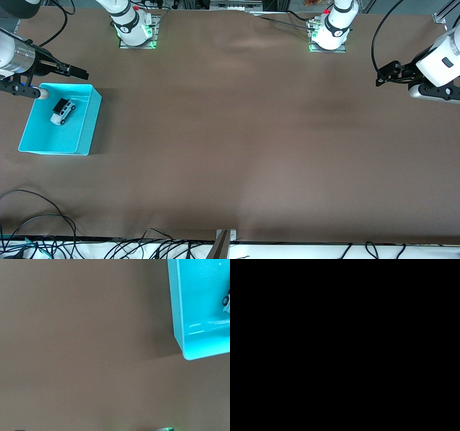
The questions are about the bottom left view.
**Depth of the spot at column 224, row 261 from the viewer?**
It's roughly 498 mm from the lens.

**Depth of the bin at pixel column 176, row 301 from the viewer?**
It's roughly 459 mm from the lens.

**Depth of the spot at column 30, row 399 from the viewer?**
It's roughly 606 mm from the lens.

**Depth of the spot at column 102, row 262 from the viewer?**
It's roughly 481 mm from the lens.

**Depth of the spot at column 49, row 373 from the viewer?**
It's roughly 578 mm from the lens.

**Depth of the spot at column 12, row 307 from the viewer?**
It's roughly 506 mm from the lens.

